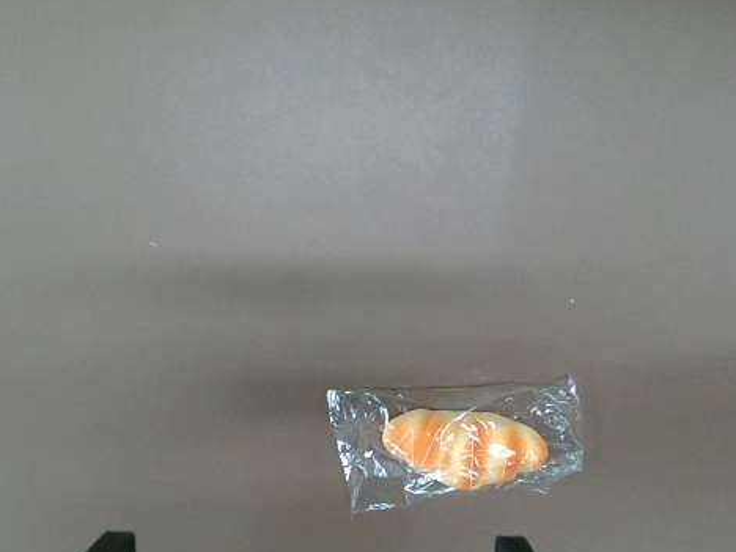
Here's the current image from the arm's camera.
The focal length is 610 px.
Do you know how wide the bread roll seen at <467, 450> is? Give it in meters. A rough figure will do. 0.06
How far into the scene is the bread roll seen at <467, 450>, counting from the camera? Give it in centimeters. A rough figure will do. 47
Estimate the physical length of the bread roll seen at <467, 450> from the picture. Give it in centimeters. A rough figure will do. 13
